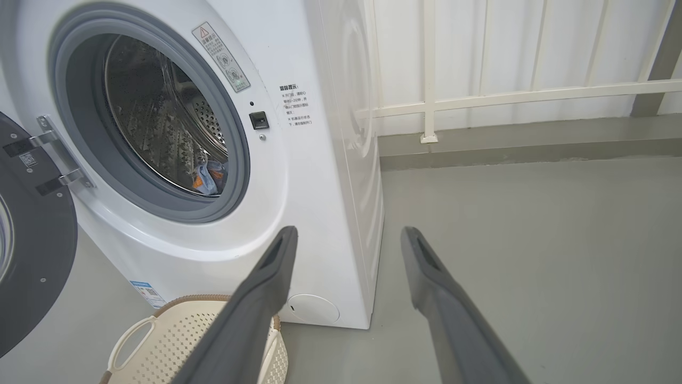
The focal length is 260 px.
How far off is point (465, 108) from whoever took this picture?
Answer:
That's 1.071 metres.
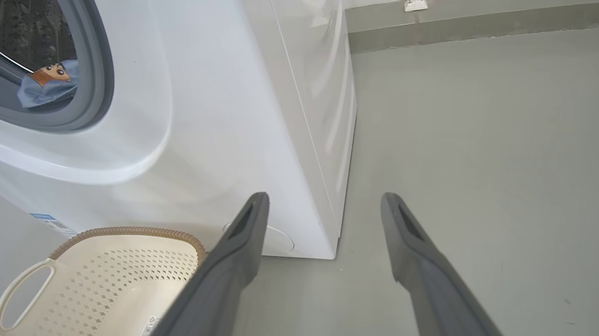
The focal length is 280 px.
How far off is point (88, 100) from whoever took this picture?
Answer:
That's 0.291 metres.
